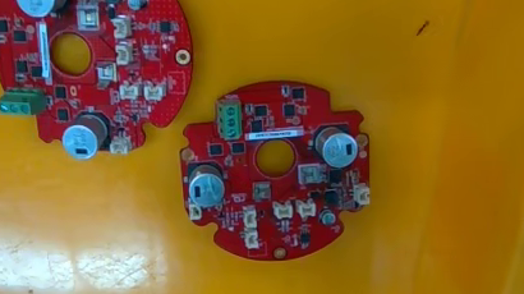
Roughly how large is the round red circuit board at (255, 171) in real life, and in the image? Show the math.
Actual size ≈ 9.1 cm
Edge pixels: (182, 171), (368, 171)
Size in pixels = 368 - 182 = 186 px
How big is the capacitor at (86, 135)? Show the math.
Actual size ≈ 2.2 cm
Edge pixels: (69, 153), (103, 119)
Size in pixels = sqrt((103 - 69)^2 + (153 - 119)^2) = 48 px
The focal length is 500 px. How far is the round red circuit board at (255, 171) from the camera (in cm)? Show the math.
Depth = focal length * actual size / size in pixels = 500 * 9.1 / 186 = 24.5 cm
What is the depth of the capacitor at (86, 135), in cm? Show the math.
Depth = focal length * actual size / size in pixels = 500 * 2.2 / 48 = 22.9 cm
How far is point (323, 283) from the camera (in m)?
0.279
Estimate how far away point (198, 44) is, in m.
0.228
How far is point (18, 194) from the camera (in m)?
0.253
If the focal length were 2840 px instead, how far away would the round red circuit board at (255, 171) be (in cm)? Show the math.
Depth = focal length * actual size / size in pixels = 2840 * 9.1 / 186 = 138.9 cm
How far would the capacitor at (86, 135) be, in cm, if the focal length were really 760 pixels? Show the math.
Depth = focal length * actual size / size in pixels = 760 * 2.2 / 48 = 34.8 cm
